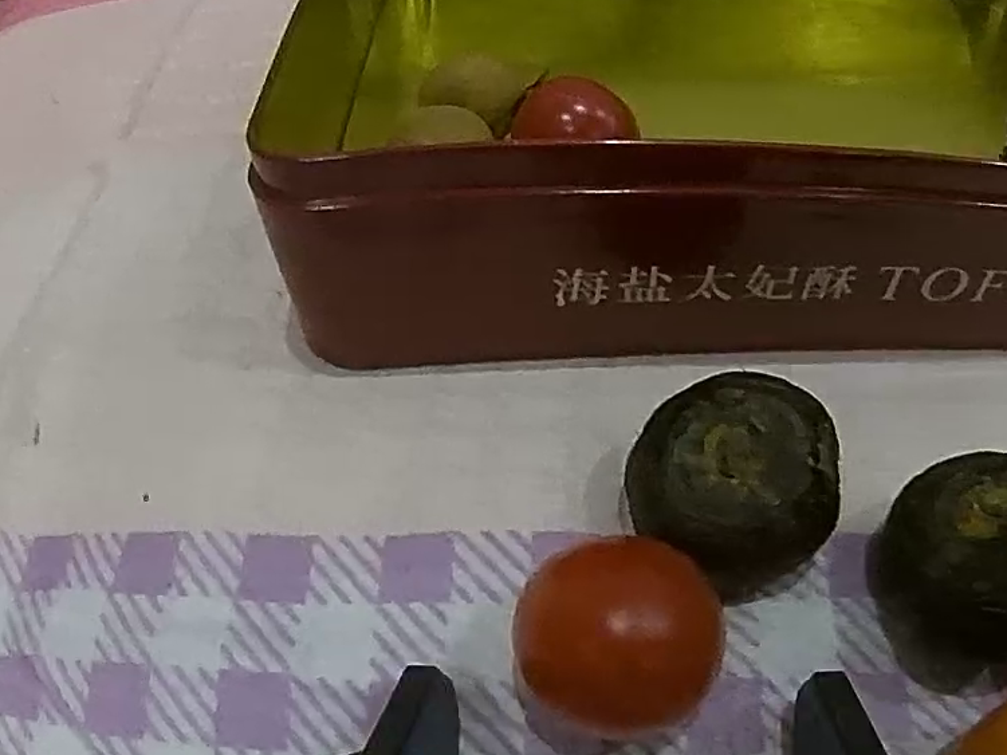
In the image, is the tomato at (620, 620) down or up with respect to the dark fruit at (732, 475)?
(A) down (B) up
(A)

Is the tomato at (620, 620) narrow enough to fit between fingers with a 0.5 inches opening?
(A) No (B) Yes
(A)

